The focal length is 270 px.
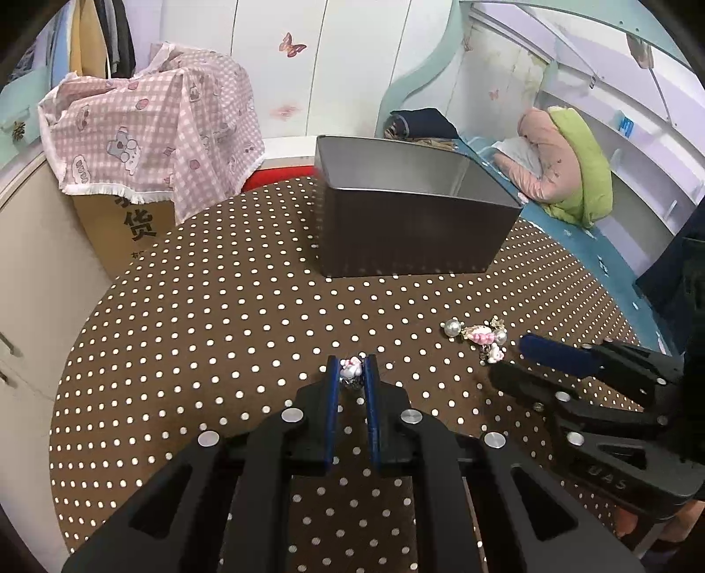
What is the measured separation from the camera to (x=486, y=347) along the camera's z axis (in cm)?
16.2

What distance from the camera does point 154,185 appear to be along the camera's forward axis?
1.513 feet

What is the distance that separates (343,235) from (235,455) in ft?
0.416

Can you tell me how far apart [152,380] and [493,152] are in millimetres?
1657

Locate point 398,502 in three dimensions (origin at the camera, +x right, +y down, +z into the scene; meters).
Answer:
(0.021, 0.098, 0.100)

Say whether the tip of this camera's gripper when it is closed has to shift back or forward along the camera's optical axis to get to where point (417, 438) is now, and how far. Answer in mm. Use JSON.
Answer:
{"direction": "back", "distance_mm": 61}

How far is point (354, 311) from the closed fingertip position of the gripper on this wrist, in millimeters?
45

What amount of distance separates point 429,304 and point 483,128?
1806mm

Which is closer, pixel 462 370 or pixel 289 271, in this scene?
pixel 462 370

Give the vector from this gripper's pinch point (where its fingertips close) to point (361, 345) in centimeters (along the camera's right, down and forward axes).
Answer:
(0.5, -0.6, 2.4)

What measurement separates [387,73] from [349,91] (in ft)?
0.738

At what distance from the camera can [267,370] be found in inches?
5.36

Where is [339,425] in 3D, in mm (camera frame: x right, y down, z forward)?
(-7, 64, 124)

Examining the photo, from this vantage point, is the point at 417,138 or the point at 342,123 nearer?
the point at 417,138

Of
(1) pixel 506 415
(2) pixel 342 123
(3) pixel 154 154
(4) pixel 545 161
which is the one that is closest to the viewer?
(1) pixel 506 415

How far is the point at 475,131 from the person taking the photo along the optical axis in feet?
4.590

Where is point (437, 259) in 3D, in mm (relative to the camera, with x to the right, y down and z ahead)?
(61, -25, 189)

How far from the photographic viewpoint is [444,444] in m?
0.065

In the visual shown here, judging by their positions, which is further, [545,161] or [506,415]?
[545,161]

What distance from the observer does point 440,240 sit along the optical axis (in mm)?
174

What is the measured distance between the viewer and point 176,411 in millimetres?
111

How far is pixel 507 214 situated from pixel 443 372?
116mm

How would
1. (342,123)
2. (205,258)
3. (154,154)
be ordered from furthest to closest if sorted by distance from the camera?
1. (342,123)
2. (154,154)
3. (205,258)

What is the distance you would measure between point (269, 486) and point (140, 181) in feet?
2.192

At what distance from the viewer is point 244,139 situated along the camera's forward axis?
88.0 centimetres

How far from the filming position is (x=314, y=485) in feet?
0.334

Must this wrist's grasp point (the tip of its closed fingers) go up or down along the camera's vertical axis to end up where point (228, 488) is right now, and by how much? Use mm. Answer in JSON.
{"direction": "down", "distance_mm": 20}
